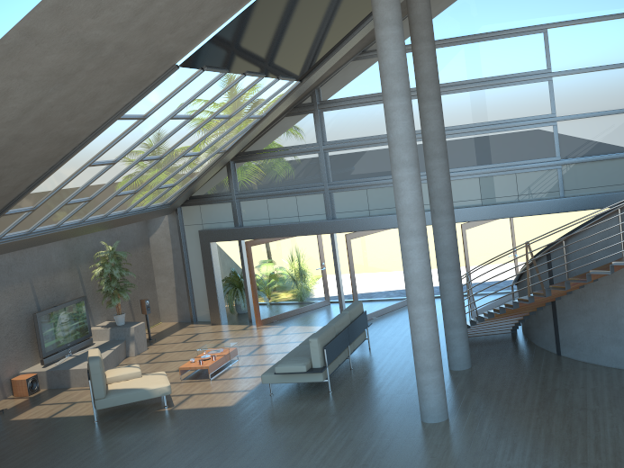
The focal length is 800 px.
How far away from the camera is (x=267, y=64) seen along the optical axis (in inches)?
536

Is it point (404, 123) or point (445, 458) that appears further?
point (404, 123)

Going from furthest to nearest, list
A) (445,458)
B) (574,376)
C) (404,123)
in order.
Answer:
(574,376), (404,123), (445,458)

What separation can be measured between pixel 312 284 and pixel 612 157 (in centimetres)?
766

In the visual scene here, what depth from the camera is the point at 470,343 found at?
1447 centimetres

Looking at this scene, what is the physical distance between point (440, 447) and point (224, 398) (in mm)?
4522

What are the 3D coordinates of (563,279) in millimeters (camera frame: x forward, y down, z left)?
(12549, 729, -4012)

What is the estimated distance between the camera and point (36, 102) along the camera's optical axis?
31.9 feet

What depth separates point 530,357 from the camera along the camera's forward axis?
13065 millimetres

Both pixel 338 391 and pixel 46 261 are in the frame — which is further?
pixel 46 261

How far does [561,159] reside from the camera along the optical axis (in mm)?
15865

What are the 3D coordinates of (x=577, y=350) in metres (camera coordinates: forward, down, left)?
(12.51, 1.86, -4.22)

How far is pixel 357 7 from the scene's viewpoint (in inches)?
539

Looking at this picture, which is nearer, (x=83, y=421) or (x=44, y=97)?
(x=44, y=97)

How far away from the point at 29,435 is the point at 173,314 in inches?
299

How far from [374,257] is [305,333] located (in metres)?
2.26

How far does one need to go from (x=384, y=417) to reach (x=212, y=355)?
4.59 m

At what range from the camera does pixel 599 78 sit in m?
15.5

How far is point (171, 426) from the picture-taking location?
1224cm

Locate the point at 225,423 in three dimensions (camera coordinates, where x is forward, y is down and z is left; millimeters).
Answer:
(11997, 2794, 1266)

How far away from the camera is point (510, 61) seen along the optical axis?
52.0ft

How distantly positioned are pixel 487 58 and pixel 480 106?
974 millimetres

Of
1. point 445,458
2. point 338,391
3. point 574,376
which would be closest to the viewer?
point 445,458
